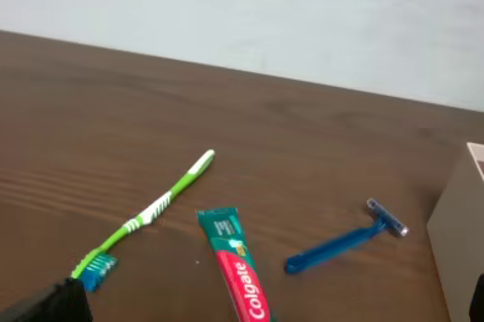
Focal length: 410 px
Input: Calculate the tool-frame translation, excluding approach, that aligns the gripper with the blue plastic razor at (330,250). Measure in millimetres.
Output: In the gripper's frame, pointing the fingers straight at the blue plastic razor at (330,250) calls for a shift of 47 millimetres to the right and 139 millimetres down.
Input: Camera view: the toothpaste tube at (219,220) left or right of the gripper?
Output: To center on the toothpaste tube at (219,220), the arm must translate left.
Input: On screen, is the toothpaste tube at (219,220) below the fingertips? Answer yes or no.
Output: No.
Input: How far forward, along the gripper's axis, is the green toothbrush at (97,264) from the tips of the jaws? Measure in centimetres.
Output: In the gripper's forward direction, the gap from the tips to the green toothbrush at (97,264) measures 14.5 centimetres.
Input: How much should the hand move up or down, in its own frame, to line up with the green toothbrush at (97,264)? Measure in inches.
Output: For the arm to point straight at the green toothbrush at (97,264), its up/down shift in the gripper frame is 4.7 inches down.
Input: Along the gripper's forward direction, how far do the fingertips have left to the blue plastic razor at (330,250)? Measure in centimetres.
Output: Measured along the approach axis, the fingertips are short of the blue plastic razor at (330,250) by 18.5 centimetres.
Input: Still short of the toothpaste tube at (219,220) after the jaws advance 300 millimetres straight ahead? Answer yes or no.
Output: No.
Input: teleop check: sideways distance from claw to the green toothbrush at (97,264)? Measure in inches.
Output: The side-to-side move that centers the gripper on the green toothbrush at (97,264) is 4.7 inches to the left.
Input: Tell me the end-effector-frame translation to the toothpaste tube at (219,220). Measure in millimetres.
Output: The hand-frame displacement from the fingertips to the toothpaste tube at (219,220) is 41 millimetres to the left, 118 millimetres down and 197 millimetres forward.
